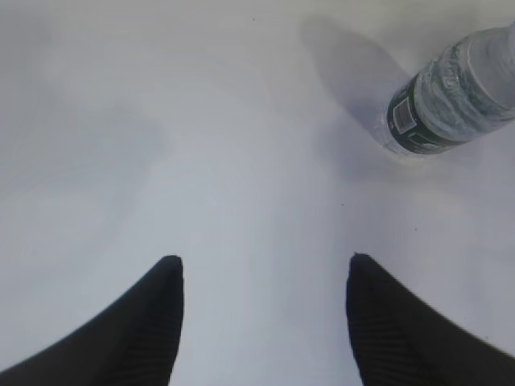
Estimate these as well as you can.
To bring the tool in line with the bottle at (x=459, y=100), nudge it right.
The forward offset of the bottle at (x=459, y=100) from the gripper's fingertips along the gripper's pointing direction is 13 centimetres.
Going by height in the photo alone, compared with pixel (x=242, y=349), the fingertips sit higher.
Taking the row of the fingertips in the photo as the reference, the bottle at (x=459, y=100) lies above it.
